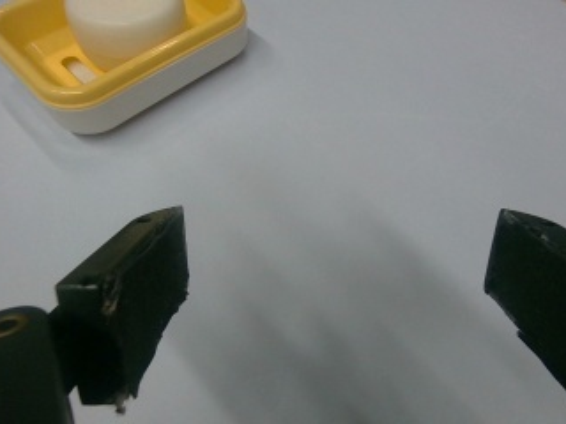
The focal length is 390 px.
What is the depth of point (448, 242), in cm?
20.2
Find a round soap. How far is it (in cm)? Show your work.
Location: (121, 27)
Endpoints: (75, 35), (172, 35)
Span in the image = 172 - 75 = 97 px
True span ≈ 5.2 cm
Depth = focal length * true span / span in the image = 390 * 5.2 / 97 = 20.9 cm
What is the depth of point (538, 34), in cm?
29.9
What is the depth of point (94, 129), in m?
0.20
